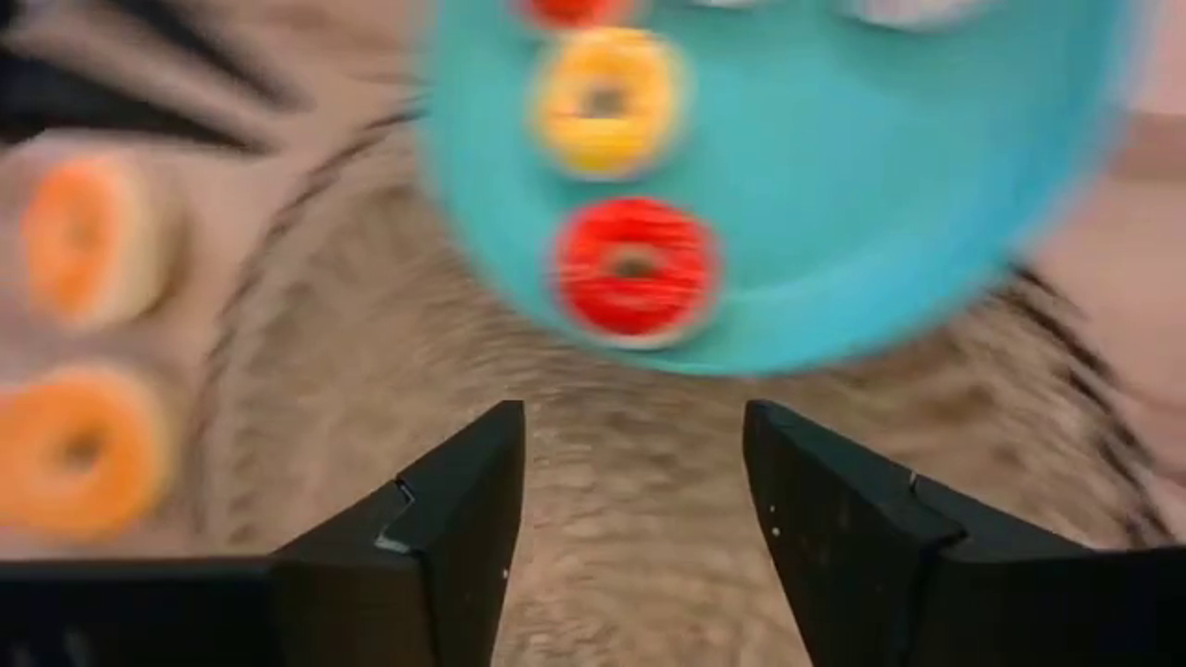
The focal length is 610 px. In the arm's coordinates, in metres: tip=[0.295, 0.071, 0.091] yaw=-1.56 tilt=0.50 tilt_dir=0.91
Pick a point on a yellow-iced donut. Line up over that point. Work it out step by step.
Yellow-iced donut: at (88, 419)
Spot straight below the gripper: (720, 382)
Offset right in the image ≈ -0.284 m
Offset up in the image ≈ -0.033 m
Image right, in the arm's axes = (cos(yaw), sin(yaw)) = (cos(-1.56), sin(-1.56)) = (0.011, -1.000)
Image up, in the arm's axes = (-sin(yaw), cos(yaw)) = (1.000, 0.011)
Move = offset right * image right + offset up * image up = -0.284 * (0.011, -1.000) + (-0.033) * (1.000, 0.011) = (-0.036, 0.284) m
Target = tip + move = (0.295, 0.071) + (-0.036, 0.284) = (0.259, 0.355) m
Length of the move = sqrt((-0.036)^2 + 0.284^2) = 0.286 m
Already lined up (within 0.02 m)? 0.286 >= 0.02, so no
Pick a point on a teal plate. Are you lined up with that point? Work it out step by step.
Teal plate: at (879, 158)
Spot straight below the gripper: (720, 382)
Offset right in the image ≈ 0.041 m
Offset up in the image ≈ 0.065 m
Image right, in the arm's axes = (cos(yaw), sin(yaw)) = (cos(-1.56), sin(-1.56)) = (0.011, -1.000)
Image up, in the arm's axes = (-sin(yaw), cos(yaw)) = (1.000, 0.011)
Move = offset right * image right + offset up * image up = 0.041 * (0.011, -1.000) + 0.065 * (1.000, 0.011) = (0.065, -0.040) m
Target = tip + move = (0.295, 0.071) + (0.065, -0.040) = (0.360, 0.031) m
Length of the move = sqrt(0.065^2 + (-0.040)^2) = 0.076 m
Lined up (within 0.02 m)? 0.076 >= 0.02, so no
